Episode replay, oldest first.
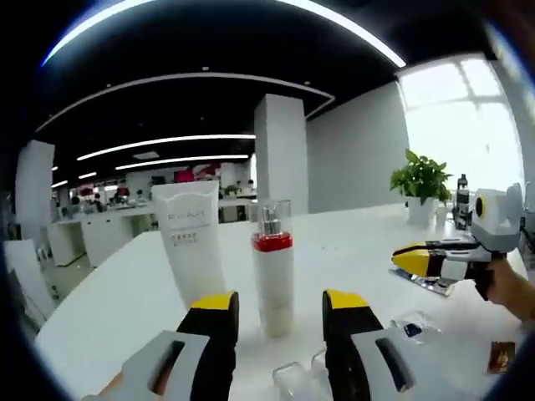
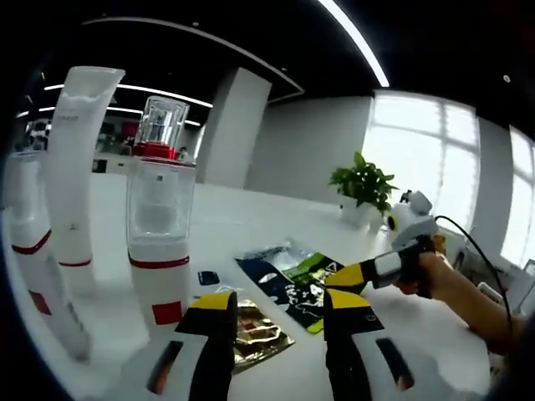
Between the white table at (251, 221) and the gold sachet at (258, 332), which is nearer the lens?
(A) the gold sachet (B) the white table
A

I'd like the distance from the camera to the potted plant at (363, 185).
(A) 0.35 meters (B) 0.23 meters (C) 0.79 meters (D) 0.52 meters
C

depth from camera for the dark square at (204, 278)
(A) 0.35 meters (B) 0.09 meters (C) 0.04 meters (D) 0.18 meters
D

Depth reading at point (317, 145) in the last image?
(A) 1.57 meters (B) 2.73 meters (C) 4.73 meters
B

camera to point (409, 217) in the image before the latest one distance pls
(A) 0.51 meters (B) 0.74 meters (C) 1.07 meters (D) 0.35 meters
B

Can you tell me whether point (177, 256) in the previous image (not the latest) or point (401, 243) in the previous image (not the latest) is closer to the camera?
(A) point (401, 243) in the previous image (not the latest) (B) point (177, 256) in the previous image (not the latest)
B

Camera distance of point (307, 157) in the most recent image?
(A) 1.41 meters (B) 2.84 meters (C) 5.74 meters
B

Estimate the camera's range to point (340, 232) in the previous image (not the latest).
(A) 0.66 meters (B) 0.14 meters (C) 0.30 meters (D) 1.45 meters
A

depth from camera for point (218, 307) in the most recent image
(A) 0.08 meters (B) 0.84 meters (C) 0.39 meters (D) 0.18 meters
A

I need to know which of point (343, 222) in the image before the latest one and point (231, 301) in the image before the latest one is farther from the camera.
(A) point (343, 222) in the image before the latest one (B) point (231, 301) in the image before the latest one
A

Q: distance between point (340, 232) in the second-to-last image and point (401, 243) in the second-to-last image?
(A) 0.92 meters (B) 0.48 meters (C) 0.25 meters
C

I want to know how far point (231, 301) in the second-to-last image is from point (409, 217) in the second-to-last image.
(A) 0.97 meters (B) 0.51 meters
A

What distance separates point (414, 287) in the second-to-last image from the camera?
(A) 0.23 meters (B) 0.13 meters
A

